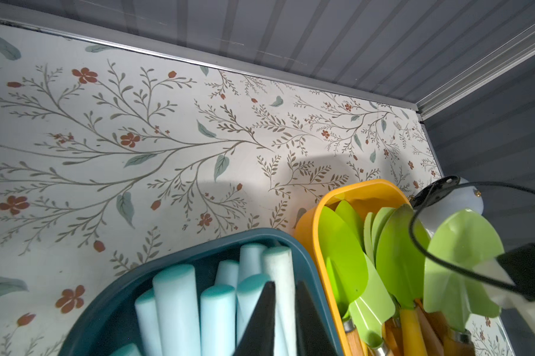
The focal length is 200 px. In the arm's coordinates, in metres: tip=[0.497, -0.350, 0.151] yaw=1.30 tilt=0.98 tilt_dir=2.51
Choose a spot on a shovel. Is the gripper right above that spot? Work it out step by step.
Shovel: at (400, 261)
Where the gripper would land: (247, 284)
Gap right in the image ≈ 0.193 m
Gap up in the image ≈ 0.018 m
Image right, in the arm's axes = (cos(yaw), sin(yaw)) = (cos(1.30), sin(1.30)) = (0.267, 0.964)
Image up, in the arm's axes = (-sin(yaw), cos(yaw)) = (-0.964, 0.267)
Move = gap right × image right + gap up × image up = 0.193 × (0.267, 0.964) + 0.018 × (-0.964, 0.267) = (0.034, 0.191) m
Goal = tip + move = (0.497, -0.350) + (0.034, 0.191) = (0.531, -0.159) m
Distance to move = √(0.034² + 0.191²) = 0.194 m
Lined up (within 0.02 m)? 0.194 ≥ 0.02, so no
